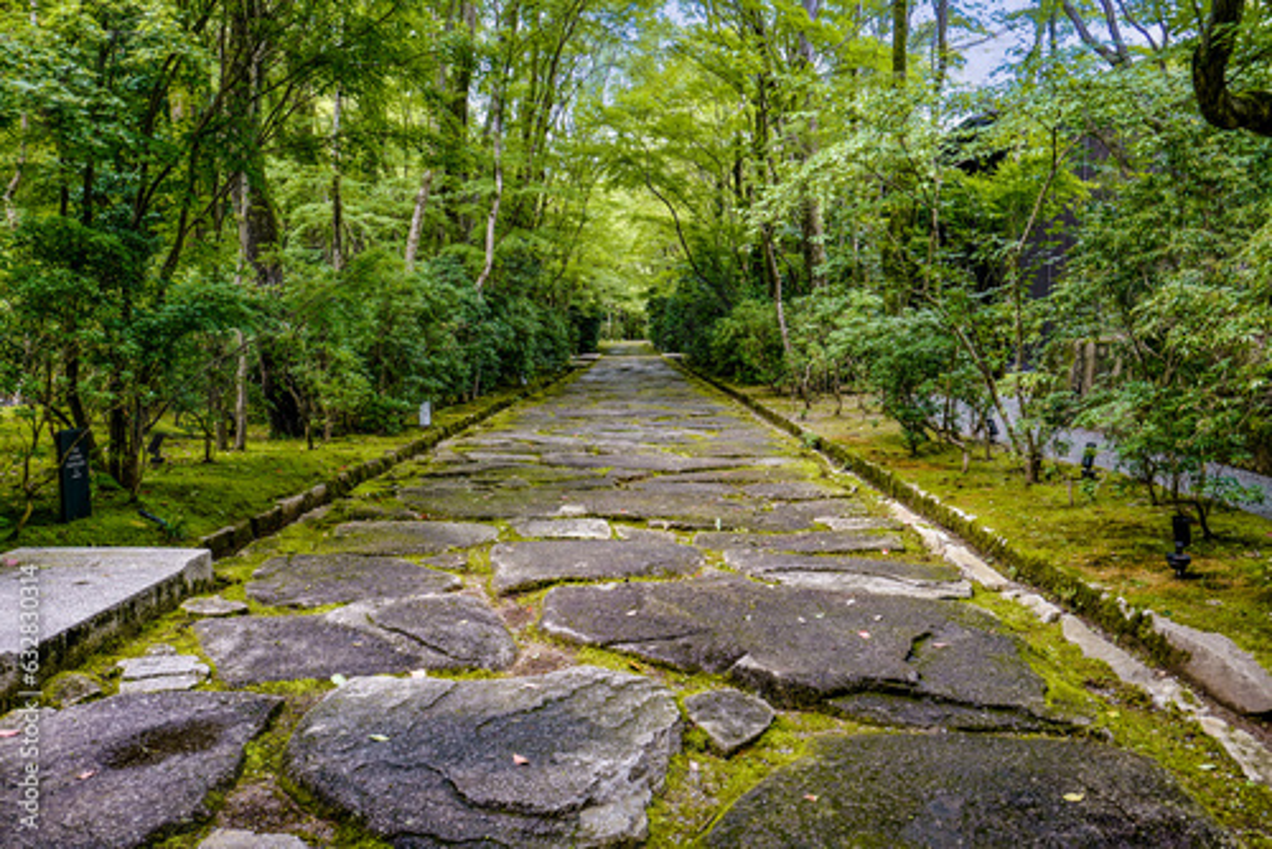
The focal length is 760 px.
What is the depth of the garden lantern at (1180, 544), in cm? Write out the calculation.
Edge pixels: (1179, 510), (1179, 578)
Actual size ~ 28.8 cm
Size in the image = 578 - 510 = 68 px
Depth = focal length * actual size / size in the image = 760 * 28.8 / 68 = 321.9 cm
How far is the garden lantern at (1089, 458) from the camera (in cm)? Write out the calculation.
Edge pixels: (1089, 442), (1088, 478)
Actual size ~ 24.1 cm
Size in the image = sqrt((1089 - 1088)**2 + (478 - 442)**2) = 36 px
Depth = focal length * actual size / size in the image = 760 * 24.1 / 36 = 508.8 cm
